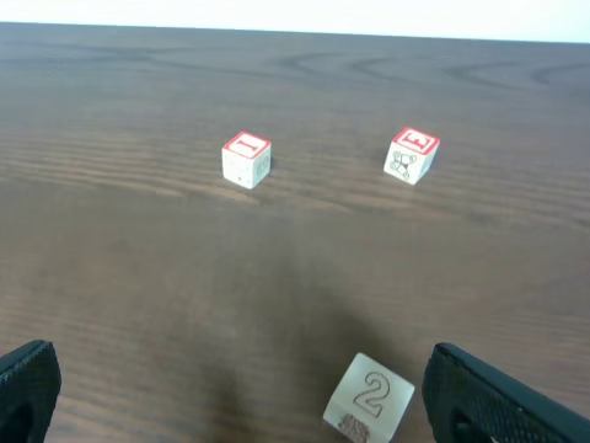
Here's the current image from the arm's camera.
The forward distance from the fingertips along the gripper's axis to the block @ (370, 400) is 5.9 cm.
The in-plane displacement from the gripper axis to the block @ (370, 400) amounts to 6.2 cm right and 8.4 cm down.
